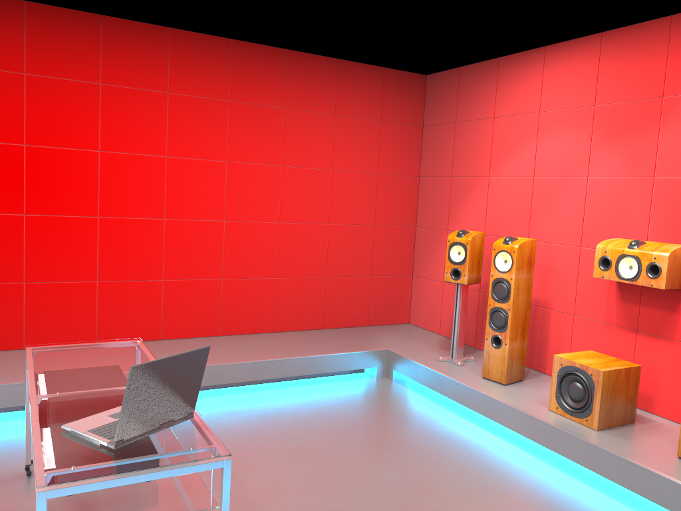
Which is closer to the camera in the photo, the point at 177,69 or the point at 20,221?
the point at 20,221

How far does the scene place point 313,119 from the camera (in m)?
5.29

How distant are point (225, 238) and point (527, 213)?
8.19ft

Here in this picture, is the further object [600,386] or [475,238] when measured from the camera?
[475,238]

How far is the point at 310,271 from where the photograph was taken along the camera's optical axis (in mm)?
5460

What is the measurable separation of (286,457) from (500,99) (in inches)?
132

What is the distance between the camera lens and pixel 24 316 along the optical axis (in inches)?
172

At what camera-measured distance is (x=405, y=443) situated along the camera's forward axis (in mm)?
3700

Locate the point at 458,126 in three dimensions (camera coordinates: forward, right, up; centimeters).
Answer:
(541, 108, 118)

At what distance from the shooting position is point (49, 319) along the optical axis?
4443 millimetres

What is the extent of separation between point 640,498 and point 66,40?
4.73 metres

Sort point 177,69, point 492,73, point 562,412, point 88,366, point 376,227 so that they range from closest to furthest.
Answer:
point 88,366 → point 562,412 → point 177,69 → point 492,73 → point 376,227

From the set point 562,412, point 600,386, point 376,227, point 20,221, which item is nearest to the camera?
point 600,386

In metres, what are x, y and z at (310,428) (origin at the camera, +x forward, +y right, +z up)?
(3.86, -0.19, -1.13)

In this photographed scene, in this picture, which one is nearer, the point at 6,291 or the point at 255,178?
the point at 6,291

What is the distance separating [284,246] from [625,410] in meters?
3.01

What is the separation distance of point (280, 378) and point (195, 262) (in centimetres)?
120

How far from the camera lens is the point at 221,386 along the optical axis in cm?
453

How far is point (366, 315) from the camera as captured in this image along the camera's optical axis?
5.82 metres

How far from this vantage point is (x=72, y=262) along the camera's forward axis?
447 cm

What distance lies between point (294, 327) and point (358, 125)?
1974 mm

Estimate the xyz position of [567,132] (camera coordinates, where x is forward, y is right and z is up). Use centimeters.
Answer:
(434, 167, 90)

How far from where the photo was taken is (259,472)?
321 centimetres
